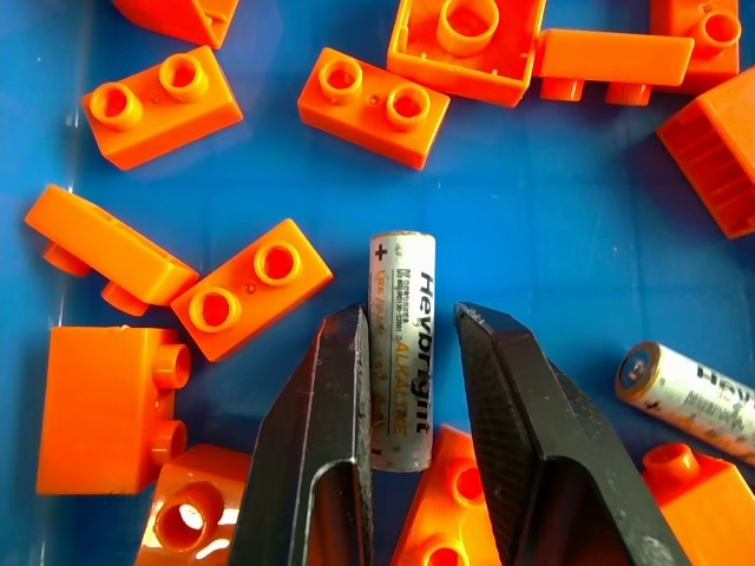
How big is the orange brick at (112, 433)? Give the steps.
True size ≈ 3.2 cm
Endpoints: (109, 492), (118, 327)
Size in pixels = √((118 − 109)² + (492 − 327)²) = 165 px
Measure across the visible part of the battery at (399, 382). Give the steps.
True size ≈ 4.8 cm
Endpoints: (398, 471), (402, 231)
Size in pixels = √((402 − 398)² + (471 − 231)²) = 240 px
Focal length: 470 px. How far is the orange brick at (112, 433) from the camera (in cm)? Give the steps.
Depth = focal length × true size / size in pixels = 470 × 3.2 / 165 = 9.1 cm
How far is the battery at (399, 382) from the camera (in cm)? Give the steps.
Depth = focal length × true size / size in pixels = 470 × 4.8 / 240 = 9.4 cm
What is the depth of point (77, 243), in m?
0.097
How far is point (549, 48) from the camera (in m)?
0.106
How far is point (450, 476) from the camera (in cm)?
9.5
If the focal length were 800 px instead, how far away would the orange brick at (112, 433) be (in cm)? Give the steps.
Depth = focal length × true size / size in pixels = 800 × 3.2 / 165 = 15.5 cm
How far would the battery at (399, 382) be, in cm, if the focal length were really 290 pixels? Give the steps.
Depth = focal length × true size / size in pixels = 290 × 4.8 / 240 = 5.8 cm
